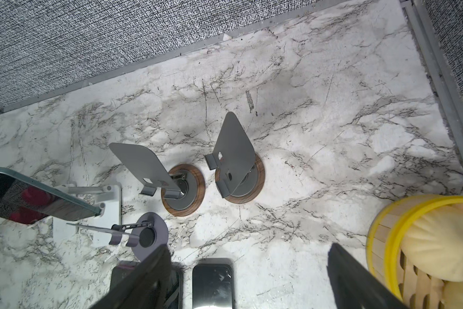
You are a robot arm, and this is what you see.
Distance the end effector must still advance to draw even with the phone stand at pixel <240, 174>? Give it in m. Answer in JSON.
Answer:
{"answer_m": 0.128}
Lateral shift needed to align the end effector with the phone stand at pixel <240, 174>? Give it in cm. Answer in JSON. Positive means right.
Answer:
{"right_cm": -1.2}
